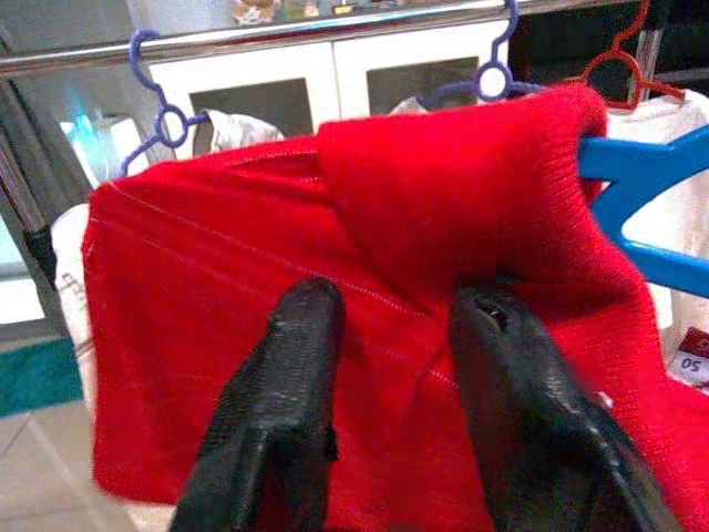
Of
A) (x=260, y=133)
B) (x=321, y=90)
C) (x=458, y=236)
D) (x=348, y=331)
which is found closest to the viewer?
(x=458, y=236)

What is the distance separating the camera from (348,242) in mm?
103

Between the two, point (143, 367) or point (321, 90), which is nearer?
point (143, 367)

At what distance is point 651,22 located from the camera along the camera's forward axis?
1.580 feet

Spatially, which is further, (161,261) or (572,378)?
(161,261)

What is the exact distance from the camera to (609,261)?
0.08 metres

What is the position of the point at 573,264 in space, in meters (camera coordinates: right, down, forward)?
(0.039, 0.000, 0.082)

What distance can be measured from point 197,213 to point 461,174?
0.07 meters

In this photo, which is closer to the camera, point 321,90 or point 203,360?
point 203,360

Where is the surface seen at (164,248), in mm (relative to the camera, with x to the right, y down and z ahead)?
(-54, -5, 126)

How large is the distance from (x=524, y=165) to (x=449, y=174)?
13 mm

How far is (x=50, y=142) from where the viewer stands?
1066mm

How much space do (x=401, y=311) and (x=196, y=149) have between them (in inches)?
17.93

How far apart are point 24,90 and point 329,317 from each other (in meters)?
1.25

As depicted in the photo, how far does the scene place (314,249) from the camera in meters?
0.11

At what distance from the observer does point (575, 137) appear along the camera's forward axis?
76mm

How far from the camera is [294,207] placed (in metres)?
0.11

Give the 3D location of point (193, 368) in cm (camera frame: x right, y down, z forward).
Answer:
(-4.7, 2.9, 12.7)

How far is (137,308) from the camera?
13.3 centimetres

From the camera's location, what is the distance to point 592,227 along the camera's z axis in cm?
8.0

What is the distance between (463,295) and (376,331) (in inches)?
1.02

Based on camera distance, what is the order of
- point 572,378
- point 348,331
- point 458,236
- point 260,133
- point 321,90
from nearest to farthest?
point 572,378
point 458,236
point 348,331
point 260,133
point 321,90
